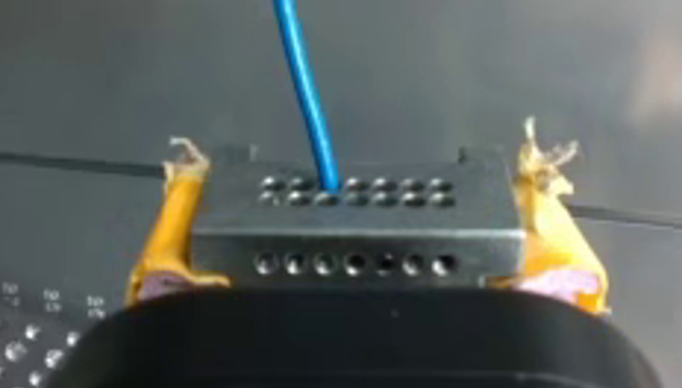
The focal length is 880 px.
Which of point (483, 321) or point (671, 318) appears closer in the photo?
point (483, 321)

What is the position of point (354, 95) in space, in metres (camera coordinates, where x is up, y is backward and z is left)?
(0.031, -0.274, -0.004)

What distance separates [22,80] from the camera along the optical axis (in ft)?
1.056

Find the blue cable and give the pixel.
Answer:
(283, 4)

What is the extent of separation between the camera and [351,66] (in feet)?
0.891

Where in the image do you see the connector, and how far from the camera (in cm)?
[351,239], 11.0 cm

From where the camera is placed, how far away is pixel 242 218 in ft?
0.369

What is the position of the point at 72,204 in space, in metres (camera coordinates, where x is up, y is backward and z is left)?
(-0.004, -0.328, 0.100)

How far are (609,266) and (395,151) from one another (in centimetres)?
7.2

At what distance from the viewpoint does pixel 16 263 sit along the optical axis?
1.136ft

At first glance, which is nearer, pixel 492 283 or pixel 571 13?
pixel 492 283

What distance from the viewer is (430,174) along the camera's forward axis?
121mm

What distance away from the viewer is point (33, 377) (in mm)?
360

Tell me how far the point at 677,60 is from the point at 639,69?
0.033 feet

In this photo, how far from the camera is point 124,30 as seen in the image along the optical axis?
0.299 metres

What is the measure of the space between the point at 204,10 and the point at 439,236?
196mm

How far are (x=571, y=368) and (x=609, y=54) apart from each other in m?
0.181

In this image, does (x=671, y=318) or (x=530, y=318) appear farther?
(x=671, y=318)

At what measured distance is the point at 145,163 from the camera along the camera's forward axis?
31.1 cm
